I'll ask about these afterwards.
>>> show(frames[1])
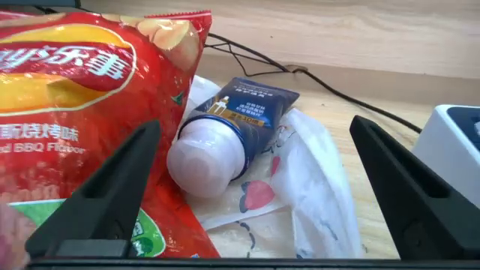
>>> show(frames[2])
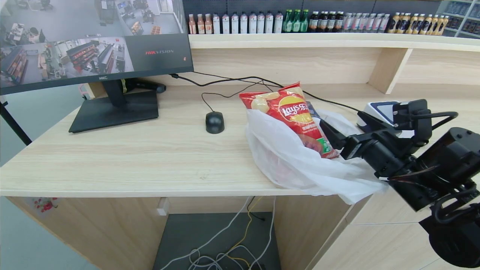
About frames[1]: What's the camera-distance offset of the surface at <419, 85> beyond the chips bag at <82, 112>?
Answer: Close to 287 millimetres.
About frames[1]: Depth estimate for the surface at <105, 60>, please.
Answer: It's roughly 125 millimetres from the lens.
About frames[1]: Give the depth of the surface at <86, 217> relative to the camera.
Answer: 66 millimetres.
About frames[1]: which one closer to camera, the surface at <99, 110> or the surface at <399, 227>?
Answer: The surface at <399, 227> is closer.
